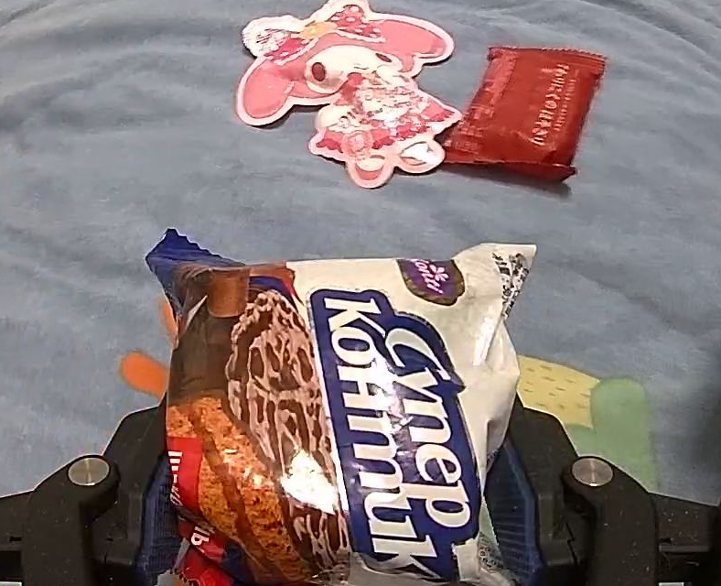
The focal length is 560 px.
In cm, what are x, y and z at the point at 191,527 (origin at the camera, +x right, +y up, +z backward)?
(-2.6, -3.7, -8.0)

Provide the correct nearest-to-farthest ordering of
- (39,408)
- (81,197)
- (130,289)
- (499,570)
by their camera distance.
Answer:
(499,570), (39,408), (130,289), (81,197)

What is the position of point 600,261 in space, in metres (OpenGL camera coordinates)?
(0.085, 0.009, -0.186)

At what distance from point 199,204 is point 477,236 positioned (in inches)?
4.05

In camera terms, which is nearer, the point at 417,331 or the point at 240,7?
the point at 417,331

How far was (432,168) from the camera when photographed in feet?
0.673

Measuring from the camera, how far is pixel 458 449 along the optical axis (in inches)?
3.11

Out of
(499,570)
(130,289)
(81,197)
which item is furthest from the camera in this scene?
(81,197)

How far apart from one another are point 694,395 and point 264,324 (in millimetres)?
152

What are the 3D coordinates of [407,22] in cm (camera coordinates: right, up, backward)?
(2.4, 13.0, -25.0)

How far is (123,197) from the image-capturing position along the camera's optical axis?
0.680ft

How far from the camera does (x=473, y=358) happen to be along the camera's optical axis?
0.298 ft

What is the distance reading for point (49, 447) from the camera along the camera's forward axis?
16.0 cm

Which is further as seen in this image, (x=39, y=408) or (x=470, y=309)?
(x=39, y=408)

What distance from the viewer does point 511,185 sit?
0.202 meters

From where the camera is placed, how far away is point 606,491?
0.245 ft

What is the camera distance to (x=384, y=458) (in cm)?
7.7

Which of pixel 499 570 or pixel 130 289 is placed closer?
pixel 499 570

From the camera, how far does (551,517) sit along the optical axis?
0.242ft

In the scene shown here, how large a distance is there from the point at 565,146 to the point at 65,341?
198 millimetres

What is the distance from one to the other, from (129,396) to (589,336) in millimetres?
150

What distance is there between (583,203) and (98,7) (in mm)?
276

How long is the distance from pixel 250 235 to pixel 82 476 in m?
0.132
